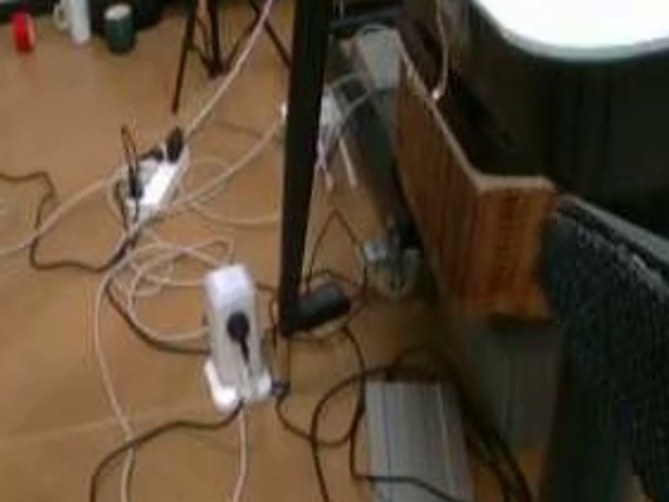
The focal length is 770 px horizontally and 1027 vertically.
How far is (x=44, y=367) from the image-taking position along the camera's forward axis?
1319 millimetres

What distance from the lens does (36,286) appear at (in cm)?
147.6

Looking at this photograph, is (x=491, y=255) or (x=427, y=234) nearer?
(x=491, y=255)

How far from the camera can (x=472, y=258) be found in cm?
112.7

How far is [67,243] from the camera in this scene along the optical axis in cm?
156.8

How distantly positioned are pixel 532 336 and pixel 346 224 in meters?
0.493

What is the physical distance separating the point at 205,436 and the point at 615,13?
1036mm

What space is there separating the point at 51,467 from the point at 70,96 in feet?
3.624

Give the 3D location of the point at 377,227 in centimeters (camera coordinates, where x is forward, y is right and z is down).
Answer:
(157.1, 7.9, -3.7)

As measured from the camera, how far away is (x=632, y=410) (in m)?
0.111

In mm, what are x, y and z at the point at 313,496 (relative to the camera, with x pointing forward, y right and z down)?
(1147, -34, 267)

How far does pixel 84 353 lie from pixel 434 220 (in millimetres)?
632

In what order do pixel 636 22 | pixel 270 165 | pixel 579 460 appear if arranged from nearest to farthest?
pixel 636 22 < pixel 579 460 < pixel 270 165

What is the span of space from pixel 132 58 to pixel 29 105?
331 mm

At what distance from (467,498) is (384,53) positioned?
0.949 meters

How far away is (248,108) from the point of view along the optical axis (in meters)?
1.952

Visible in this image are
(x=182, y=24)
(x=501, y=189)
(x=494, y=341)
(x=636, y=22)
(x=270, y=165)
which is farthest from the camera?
(x=182, y=24)

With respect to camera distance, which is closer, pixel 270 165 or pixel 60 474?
pixel 60 474

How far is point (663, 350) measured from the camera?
10.4cm

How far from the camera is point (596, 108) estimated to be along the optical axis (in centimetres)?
26.2

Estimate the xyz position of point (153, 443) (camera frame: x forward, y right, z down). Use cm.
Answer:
(120.4, -28.6, 23.0)

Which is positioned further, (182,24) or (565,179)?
(182,24)

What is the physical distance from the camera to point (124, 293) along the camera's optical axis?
4.788ft
